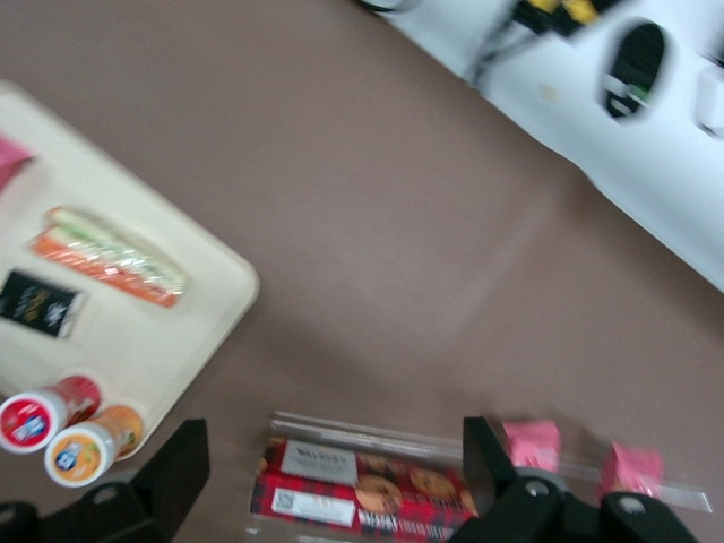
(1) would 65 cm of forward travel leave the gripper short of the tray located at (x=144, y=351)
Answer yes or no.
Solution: no
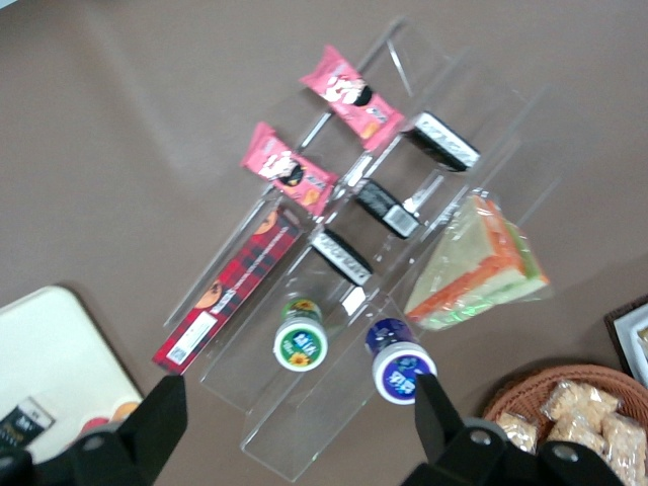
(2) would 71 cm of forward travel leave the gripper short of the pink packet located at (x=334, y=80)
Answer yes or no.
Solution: no
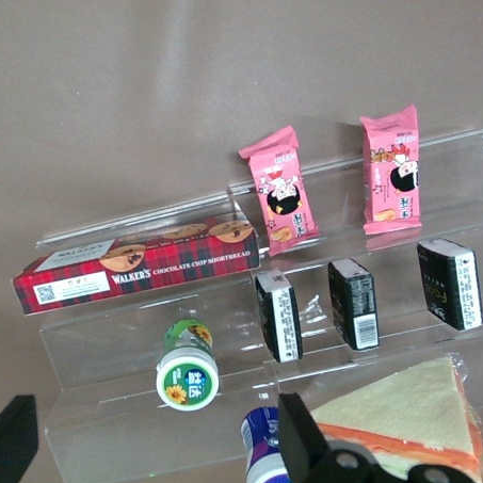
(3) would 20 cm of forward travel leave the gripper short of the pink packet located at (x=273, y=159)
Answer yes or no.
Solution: yes
